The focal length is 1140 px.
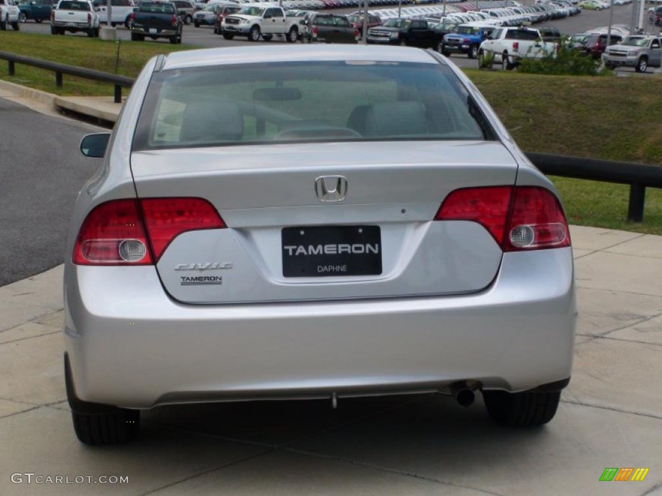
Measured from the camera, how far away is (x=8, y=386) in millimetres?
5556

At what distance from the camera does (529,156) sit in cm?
1090

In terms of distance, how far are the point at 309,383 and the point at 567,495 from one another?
1052 millimetres

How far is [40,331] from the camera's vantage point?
666cm

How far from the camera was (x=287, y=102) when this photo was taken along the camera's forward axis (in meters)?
4.99

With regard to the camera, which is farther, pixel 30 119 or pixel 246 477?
pixel 30 119

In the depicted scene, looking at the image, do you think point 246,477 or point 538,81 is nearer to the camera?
point 246,477

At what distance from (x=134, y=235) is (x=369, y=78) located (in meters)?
1.54

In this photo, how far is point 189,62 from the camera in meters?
5.28

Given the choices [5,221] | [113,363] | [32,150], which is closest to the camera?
[113,363]

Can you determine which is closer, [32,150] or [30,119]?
[32,150]

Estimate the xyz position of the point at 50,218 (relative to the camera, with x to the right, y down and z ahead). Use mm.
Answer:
(-2681, -279, 10844)

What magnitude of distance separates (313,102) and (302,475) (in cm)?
162

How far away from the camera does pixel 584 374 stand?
18.8 ft

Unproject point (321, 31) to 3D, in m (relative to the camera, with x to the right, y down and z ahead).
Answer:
(-0.48, -10.58, 55.39)

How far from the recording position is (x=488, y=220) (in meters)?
4.11

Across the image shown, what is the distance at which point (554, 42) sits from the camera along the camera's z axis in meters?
30.4

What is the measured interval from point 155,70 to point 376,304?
1.90 metres

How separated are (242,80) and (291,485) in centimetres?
182

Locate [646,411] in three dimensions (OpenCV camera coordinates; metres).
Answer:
(1.43, 0.74, 5.14)

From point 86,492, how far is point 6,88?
2299 cm

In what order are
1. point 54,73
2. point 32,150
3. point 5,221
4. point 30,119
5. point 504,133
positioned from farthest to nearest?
point 54,73 → point 30,119 → point 32,150 → point 5,221 → point 504,133

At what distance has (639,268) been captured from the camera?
8476mm
